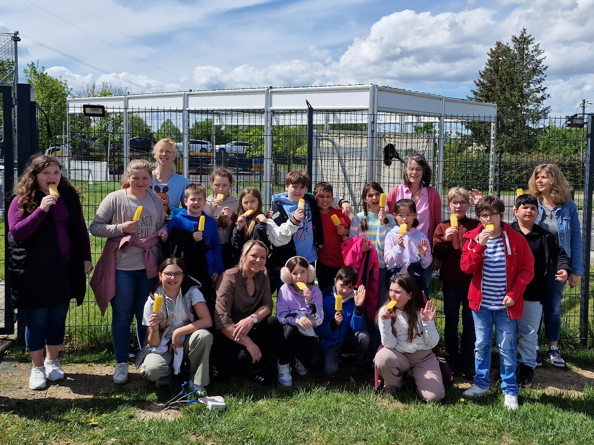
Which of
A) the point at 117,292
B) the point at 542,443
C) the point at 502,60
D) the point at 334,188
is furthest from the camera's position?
the point at 502,60

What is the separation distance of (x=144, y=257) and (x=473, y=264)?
2.78 meters

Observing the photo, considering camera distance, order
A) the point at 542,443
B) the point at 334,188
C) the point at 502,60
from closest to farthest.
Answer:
the point at 542,443
the point at 334,188
the point at 502,60

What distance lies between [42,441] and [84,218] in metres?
1.97

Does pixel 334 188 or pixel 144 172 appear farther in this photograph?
pixel 334 188

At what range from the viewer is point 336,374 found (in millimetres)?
4926

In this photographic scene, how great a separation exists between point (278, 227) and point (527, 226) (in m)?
2.20

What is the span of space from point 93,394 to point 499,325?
3429 millimetres

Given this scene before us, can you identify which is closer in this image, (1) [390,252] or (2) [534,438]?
(2) [534,438]

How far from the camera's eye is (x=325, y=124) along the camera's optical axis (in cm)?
739

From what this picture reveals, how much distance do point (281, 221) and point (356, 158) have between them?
2184 millimetres

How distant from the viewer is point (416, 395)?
441cm

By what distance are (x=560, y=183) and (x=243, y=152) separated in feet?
10.7

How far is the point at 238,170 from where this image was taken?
5.85 metres

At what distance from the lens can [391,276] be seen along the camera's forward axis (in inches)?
191

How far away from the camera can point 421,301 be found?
4.50 metres

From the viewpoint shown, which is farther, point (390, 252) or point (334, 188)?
point (334, 188)

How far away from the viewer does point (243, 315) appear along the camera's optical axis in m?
4.54

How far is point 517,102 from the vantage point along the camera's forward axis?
142ft

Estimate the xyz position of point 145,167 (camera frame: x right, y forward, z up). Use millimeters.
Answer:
(-1297, 4361, 473)

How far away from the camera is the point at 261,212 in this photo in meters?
4.86

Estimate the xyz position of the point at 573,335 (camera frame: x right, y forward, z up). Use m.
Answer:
(2.97, 5.82, -1.22)

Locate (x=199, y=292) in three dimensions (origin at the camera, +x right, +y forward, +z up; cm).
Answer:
(-84, 443, -60)
